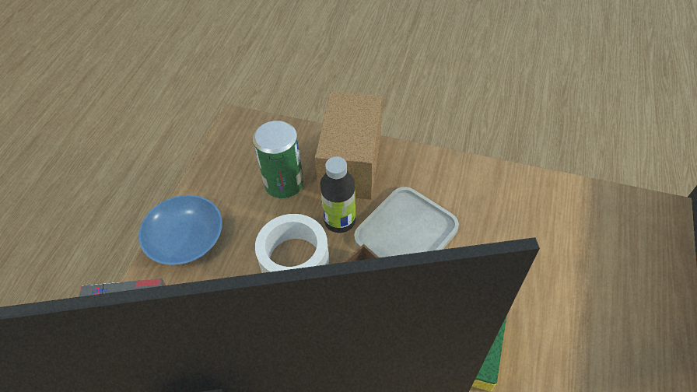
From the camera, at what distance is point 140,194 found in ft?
6.710

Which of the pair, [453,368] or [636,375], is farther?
[636,375]

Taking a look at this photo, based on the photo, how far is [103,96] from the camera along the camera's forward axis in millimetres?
2356

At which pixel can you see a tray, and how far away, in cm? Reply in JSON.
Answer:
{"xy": [406, 225], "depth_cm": 87.4}

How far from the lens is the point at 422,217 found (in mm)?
883

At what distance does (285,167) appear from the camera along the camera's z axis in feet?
2.786

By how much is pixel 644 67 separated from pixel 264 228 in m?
2.165

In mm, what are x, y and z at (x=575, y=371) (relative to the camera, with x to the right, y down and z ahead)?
(300, 232, 737)

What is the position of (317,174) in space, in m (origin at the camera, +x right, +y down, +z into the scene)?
(-0.048, -0.034, 0.874)

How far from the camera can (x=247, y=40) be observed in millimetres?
2550

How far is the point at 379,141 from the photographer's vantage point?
958mm

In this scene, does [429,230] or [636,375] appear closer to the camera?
[636,375]

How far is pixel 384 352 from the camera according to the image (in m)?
0.444

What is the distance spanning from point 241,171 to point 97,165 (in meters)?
1.416

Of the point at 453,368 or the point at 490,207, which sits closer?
the point at 453,368

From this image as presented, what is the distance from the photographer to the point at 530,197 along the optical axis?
903 millimetres

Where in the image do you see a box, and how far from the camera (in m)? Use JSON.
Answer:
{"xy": [352, 138], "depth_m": 0.862}

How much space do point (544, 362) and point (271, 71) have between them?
1933 mm

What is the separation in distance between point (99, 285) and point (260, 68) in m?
1.904

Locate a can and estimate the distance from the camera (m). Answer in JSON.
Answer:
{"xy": [278, 159], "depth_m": 0.829}
